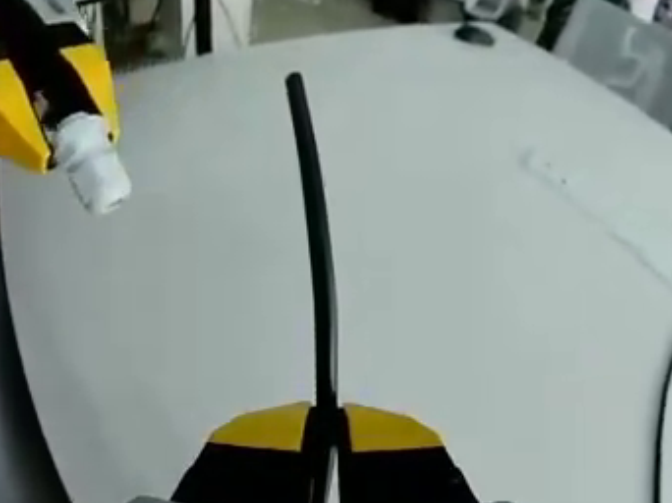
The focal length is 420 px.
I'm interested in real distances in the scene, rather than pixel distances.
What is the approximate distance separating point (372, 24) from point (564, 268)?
319.3 centimetres

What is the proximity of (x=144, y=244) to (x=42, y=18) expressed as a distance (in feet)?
0.741

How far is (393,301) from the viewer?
0.328 metres

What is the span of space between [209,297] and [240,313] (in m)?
0.028

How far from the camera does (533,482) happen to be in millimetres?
235

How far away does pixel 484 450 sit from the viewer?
0.251 metres

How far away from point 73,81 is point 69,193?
0.924ft

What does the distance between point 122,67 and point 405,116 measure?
2.157m

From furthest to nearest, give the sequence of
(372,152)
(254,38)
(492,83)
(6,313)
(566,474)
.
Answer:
(254,38), (492,83), (372,152), (6,313), (566,474)

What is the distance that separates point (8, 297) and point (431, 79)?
0.658 metres

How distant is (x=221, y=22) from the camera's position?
1740 mm

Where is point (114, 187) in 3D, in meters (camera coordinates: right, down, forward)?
(-0.068, -0.018, 0.115)

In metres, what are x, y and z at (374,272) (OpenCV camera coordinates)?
(0.032, 0.017, 0.346)

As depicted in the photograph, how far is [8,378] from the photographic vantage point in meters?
0.231

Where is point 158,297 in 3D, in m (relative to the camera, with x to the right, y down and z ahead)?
(-0.135, 0.038, 0.297)

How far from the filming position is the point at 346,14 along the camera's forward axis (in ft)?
10.286

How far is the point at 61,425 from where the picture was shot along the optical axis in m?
0.214

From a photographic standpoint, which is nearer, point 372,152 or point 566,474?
point 566,474

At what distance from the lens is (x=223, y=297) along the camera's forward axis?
30.8 cm

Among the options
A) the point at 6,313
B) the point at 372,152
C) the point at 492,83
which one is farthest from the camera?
the point at 492,83

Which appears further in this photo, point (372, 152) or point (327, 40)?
point (327, 40)

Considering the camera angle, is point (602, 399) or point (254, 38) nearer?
point (602, 399)

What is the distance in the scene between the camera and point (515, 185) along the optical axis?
0.465 meters
